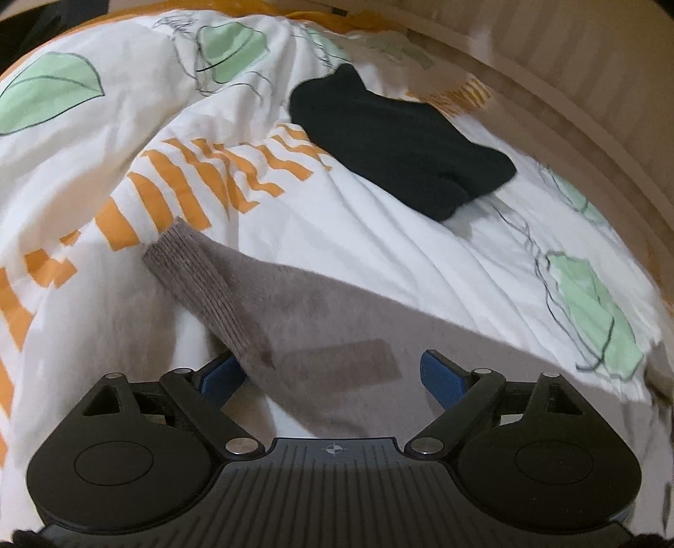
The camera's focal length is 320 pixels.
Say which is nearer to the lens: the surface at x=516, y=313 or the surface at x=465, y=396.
The surface at x=465, y=396.

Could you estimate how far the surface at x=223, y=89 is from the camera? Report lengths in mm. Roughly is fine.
251 mm.

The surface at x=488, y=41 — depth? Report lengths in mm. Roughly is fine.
722 mm.

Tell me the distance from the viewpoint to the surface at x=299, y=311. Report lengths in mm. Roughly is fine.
152 mm.

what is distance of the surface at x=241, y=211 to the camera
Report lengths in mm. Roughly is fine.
199 mm.

